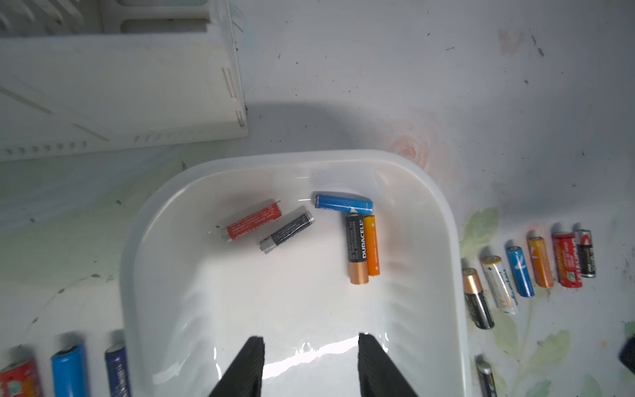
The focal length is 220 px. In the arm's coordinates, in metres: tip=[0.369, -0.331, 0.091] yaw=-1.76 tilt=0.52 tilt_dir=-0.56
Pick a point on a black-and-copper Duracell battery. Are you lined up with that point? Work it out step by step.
Black-and-copper Duracell battery: pixel (475, 296)
Spot straight below the gripper: (292, 285)
Gap right in the image ≈ 0.153 m
Gap up in the image ≈ -0.018 m
Image right, in the arm's axes = (cos(yaw), sin(yaw)) = (cos(-1.76), sin(-1.76)) = (-0.188, -0.982)
Image up, in the arm's axes = (-sin(yaw), cos(yaw)) = (0.982, -0.188)
Move = gap right × image right + gap up × image up = 0.153 × (-0.188, -0.982) + (-0.018) × (0.982, -0.188) = (-0.046, -0.147) m
Goal = tip + move = (0.369, -0.331) + (-0.046, -0.147) = (0.323, -0.478) m
Length of the move = √((-0.046)² + (-0.147)²) = 0.154 m
Lined up (within 0.02 m)? 0.154 ≥ 0.02, so no
